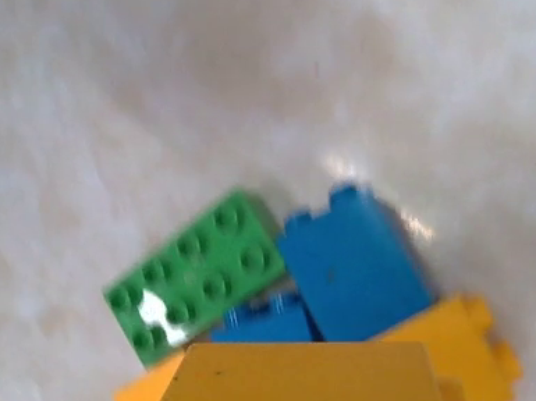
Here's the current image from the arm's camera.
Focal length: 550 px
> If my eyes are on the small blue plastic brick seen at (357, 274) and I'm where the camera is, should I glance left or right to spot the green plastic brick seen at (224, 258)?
left
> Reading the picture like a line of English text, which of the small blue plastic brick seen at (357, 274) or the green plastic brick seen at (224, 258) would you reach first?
the green plastic brick
